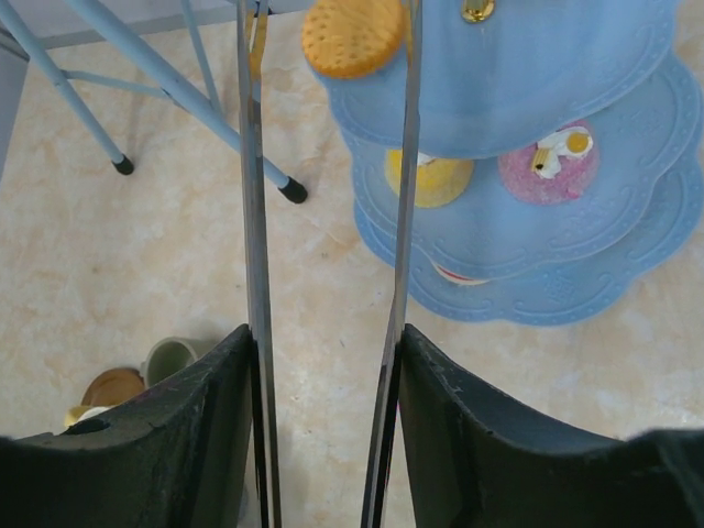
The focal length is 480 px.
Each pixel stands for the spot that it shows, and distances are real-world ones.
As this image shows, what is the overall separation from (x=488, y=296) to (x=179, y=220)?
1.131ft

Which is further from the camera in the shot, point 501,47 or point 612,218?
point 612,218

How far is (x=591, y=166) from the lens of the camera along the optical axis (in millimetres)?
261

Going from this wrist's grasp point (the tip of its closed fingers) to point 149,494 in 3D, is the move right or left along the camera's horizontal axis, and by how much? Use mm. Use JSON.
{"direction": "left", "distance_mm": 18}

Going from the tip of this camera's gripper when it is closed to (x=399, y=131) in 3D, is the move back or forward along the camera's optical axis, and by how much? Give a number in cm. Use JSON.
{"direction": "forward", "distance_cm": 6.2}

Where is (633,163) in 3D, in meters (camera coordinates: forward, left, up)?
(0.267, -0.156, 0.056)

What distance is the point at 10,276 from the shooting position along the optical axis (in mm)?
630

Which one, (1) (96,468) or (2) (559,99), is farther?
(2) (559,99)

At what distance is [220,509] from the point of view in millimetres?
94

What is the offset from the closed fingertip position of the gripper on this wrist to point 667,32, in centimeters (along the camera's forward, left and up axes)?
(1.9, -11.8, 10.3)

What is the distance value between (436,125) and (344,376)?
273 millimetres

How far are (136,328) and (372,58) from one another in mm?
431

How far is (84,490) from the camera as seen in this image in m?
0.047

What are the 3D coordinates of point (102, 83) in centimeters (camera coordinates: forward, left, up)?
(60.6, 32.4, 23.5)

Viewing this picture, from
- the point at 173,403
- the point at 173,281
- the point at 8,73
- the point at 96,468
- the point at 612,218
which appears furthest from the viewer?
the point at 8,73

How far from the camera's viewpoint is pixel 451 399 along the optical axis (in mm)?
87

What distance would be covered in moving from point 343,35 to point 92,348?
49.1cm

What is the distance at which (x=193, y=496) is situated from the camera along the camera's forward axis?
75 millimetres

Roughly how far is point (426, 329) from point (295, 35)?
339mm

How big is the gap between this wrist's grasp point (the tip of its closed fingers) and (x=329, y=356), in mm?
289

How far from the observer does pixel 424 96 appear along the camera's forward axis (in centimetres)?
20.8

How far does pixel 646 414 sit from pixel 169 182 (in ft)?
1.662

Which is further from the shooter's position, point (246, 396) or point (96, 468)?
point (246, 396)

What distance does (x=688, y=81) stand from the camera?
258 mm

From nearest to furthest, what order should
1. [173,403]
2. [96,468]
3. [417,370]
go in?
[96,468] → [173,403] → [417,370]

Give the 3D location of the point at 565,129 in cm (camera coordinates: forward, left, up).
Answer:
(25.8, -11.5, 7.2)

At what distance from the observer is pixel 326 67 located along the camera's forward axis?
0.691 feet
